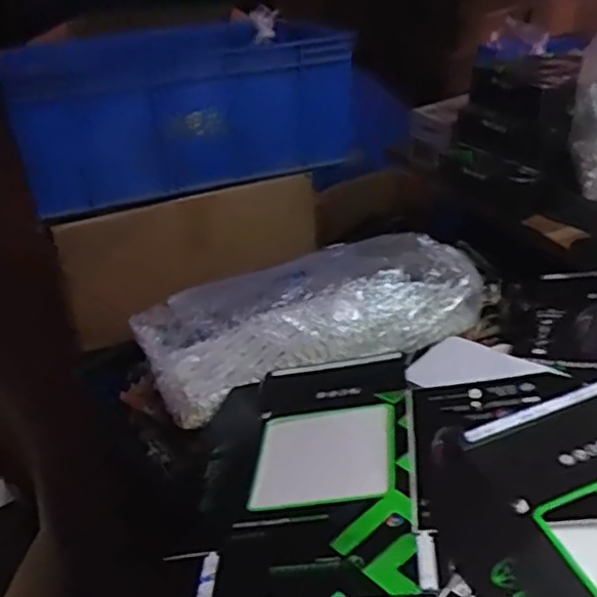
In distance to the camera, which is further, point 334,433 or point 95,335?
point 95,335

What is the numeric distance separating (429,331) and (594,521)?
346mm

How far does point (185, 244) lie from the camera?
3.734 ft

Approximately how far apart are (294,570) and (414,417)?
0.194 metres

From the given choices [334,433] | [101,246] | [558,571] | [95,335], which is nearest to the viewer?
[558,571]

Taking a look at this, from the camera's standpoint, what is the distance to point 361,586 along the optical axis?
18.91 inches

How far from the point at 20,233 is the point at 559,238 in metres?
0.749

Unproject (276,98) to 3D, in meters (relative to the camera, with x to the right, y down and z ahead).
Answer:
(-0.034, -0.311, 1.072)

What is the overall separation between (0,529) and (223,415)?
58.6cm

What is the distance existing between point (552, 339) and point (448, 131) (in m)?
0.470

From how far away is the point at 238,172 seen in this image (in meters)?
1.074

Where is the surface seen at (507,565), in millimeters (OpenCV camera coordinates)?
(146, 187, 470)

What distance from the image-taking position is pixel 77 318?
3.857 ft

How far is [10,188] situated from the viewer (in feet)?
2.790

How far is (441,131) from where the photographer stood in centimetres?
107.3

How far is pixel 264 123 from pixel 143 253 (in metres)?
0.282

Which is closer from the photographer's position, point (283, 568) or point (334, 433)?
point (283, 568)

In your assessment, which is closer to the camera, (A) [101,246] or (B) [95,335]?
(A) [101,246]

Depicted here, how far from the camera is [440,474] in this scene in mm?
550

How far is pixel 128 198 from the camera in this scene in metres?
0.986

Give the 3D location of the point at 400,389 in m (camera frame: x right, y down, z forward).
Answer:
(0.101, 0.090, 0.667)

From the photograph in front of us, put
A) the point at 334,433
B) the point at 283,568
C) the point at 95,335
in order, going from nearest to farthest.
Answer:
1. the point at 283,568
2. the point at 334,433
3. the point at 95,335

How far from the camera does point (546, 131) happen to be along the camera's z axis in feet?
3.098
